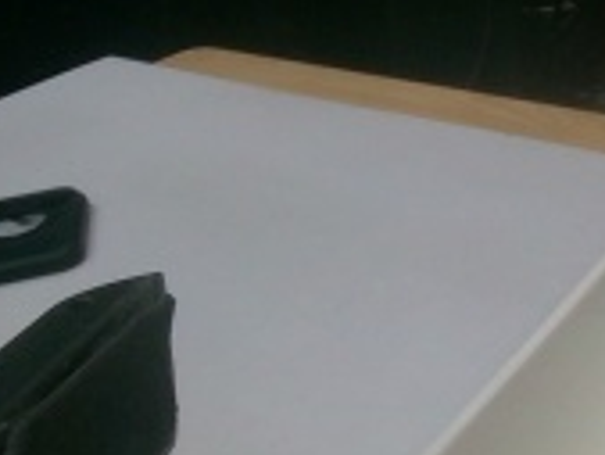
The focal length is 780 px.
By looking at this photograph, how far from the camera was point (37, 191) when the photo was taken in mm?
505

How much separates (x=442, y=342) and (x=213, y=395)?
9.5 centimetres

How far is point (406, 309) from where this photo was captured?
0.341 meters

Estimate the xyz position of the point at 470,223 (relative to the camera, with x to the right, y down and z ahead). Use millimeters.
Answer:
(88, -2, 395)

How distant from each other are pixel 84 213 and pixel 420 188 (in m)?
0.188

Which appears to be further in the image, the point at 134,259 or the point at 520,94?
the point at 520,94

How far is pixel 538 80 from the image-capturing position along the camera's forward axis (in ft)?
5.981

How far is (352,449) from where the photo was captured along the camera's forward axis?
0.905 ft

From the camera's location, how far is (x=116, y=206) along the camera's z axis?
47.0 centimetres

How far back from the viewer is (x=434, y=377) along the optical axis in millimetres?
300

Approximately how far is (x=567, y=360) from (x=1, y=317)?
29.1 cm

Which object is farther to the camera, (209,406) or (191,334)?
(191,334)

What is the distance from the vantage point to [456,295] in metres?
0.343

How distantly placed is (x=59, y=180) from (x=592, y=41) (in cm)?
183.2

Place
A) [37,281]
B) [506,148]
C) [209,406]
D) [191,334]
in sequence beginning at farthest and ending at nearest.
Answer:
[506,148] → [37,281] → [191,334] → [209,406]

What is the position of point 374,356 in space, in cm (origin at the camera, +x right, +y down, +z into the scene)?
(3.0, 5.3, 31.8)

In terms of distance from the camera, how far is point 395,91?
2.028 ft
